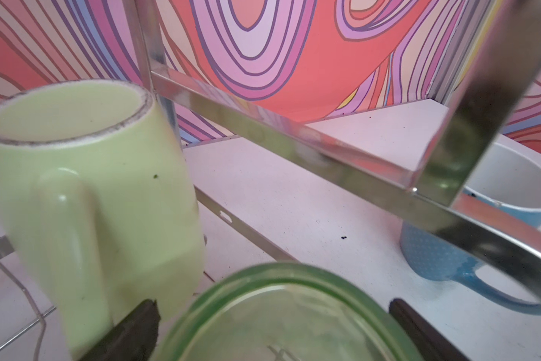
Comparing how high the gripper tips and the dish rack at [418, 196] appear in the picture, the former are lower.
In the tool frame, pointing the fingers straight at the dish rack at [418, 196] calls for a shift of 5 centimetres to the right and 4 centimetres up.
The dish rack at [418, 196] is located 7 centimetres from the end effector's fingertips.
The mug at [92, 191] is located 8 centimetres from the end effector's fingertips.
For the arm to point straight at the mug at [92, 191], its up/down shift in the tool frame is 4 centimetres up.
